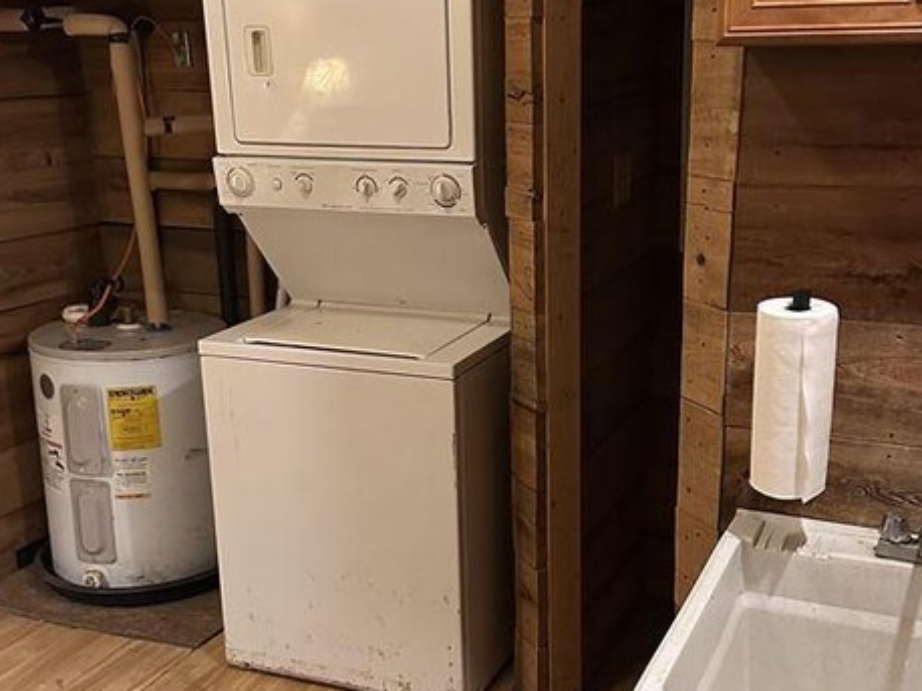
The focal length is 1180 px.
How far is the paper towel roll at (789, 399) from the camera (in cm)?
158.0
